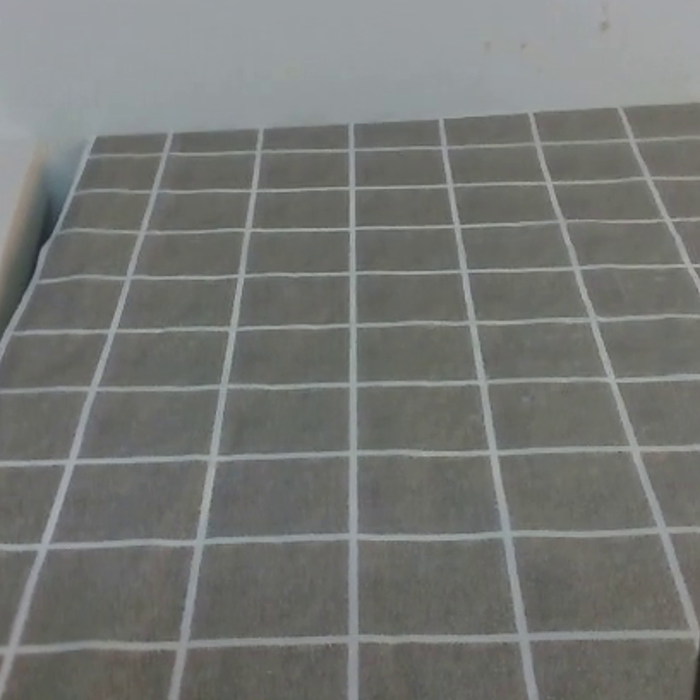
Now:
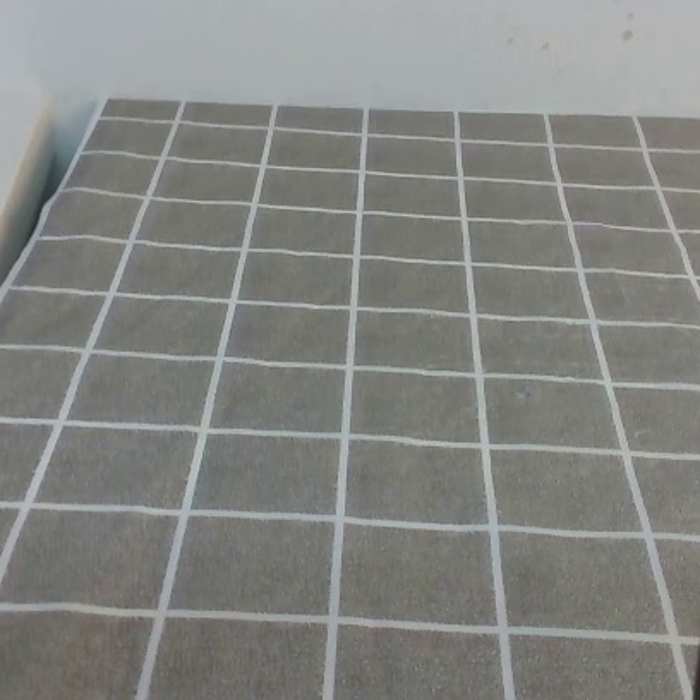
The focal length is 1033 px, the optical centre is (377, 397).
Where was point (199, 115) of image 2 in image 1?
[187, 145]
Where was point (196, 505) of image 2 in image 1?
[210, 533]
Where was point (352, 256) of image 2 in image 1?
[348, 273]
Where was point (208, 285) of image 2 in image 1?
[207, 314]
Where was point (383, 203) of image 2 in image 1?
[375, 217]
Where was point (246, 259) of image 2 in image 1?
[243, 286]
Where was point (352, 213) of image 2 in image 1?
[345, 230]
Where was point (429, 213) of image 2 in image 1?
[422, 224]
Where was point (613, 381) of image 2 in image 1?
[617, 378]
